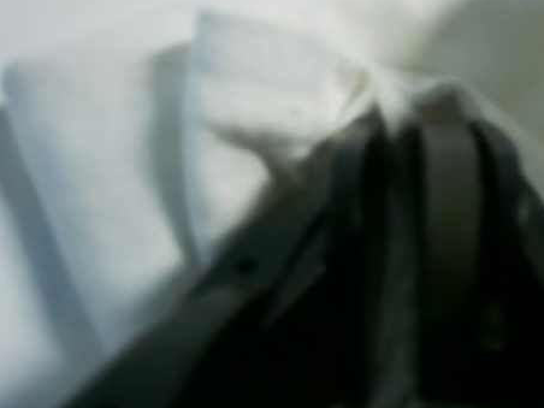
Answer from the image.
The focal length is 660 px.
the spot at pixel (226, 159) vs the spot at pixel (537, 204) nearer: the spot at pixel (537, 204)
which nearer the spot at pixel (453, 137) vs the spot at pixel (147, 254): the spot at pixel (453, 137)
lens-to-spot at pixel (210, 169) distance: 4.2 inches
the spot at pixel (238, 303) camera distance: 3.0 inches
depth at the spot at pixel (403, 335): 3.7 inches
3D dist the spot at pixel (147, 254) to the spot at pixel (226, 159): 0.8 inches
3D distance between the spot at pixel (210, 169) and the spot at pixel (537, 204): 2.0 inches
